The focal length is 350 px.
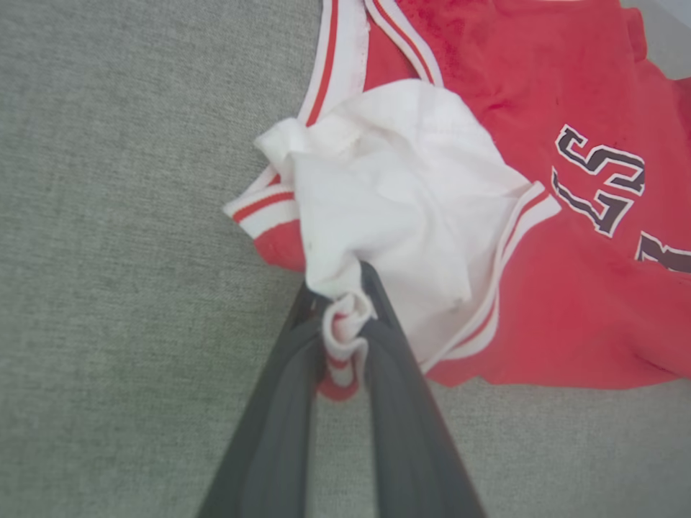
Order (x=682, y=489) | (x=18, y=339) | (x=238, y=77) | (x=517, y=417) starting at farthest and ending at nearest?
(x=682, y=489) > (x=517, y=417) > (x=238, y=77) > (x=18, y=339)

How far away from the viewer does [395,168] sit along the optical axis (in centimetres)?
11.1

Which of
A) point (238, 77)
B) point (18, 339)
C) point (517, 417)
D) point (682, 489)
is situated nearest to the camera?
point (18, 339)

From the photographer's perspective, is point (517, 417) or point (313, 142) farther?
point (517, 417)

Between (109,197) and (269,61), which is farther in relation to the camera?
(269,61)

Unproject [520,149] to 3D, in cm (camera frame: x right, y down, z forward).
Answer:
(8.9, -5.6, 17.4)

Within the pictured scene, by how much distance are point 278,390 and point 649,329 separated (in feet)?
0.727

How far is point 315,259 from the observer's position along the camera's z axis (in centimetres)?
8.6

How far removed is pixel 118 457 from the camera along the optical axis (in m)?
0.120

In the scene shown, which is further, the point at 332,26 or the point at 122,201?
the point at 332,26

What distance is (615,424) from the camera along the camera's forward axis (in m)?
0.198

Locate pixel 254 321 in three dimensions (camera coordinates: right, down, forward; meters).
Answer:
(-0.034, 0.024, 0.136)

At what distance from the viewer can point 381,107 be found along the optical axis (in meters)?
0.137

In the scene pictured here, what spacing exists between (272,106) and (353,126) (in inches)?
1.42

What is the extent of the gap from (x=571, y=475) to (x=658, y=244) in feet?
0.497

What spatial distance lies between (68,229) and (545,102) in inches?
8.97

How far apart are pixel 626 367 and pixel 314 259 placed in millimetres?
207

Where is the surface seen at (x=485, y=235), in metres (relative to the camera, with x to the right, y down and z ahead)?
(0.058, -0.010, 0.144)

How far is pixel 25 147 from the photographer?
0.389 feet

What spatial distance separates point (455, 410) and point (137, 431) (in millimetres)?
130

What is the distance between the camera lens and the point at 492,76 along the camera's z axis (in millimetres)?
173

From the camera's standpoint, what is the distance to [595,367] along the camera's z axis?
18.4 centimetres

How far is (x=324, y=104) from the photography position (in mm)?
152
